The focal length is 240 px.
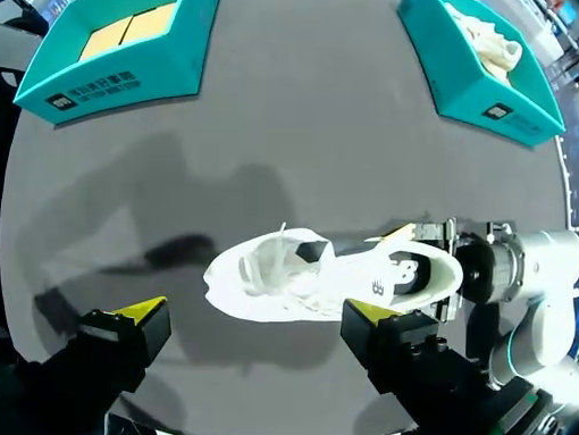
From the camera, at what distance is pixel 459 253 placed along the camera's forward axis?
10.01 inches

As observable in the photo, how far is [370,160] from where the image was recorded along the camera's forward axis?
1.073ft

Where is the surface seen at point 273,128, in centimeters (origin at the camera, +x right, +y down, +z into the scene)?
(-2.2, -12.5, 32.3)

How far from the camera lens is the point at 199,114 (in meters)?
0.320

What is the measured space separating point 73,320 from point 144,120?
39.6 cm

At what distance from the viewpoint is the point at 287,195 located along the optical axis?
1.040ft

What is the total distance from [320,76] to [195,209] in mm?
280

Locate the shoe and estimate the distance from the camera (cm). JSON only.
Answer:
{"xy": [320, 278], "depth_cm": 22.3}

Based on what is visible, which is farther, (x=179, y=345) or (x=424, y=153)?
(x=424, y=153)

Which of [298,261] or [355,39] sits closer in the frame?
[298,261]

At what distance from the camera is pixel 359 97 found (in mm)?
334

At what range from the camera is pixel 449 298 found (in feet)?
0.780

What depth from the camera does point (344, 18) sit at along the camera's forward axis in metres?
0.349

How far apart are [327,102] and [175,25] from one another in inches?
9.48

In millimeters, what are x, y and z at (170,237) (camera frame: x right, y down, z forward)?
(-164, 29, 305)

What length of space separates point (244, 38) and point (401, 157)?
333 mm

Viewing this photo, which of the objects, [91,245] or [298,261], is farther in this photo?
[91,245]

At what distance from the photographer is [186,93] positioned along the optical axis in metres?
0.314
